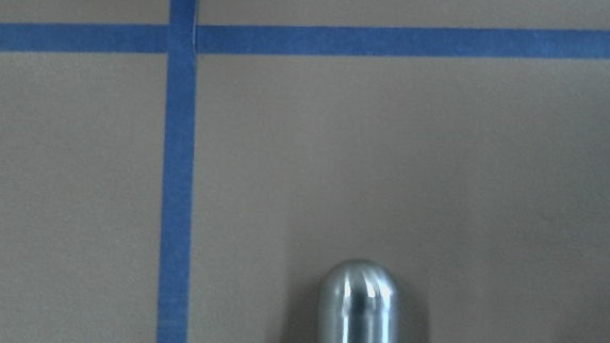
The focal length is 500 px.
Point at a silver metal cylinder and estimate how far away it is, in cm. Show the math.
Pixel: (356, 330)
Endpoints: (317, 331), (397, 335)
Size in pixels = sqrt((397 - 317)^2 + (335 - 331)^2) = 80 px
True size ≈ 2.4 cm
Distance = focal length * true size / size in pixels = 500 * 2.4 / 80 = 15.0 cm
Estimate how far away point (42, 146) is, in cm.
16.4
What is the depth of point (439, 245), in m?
0.161
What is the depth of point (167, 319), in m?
0.160
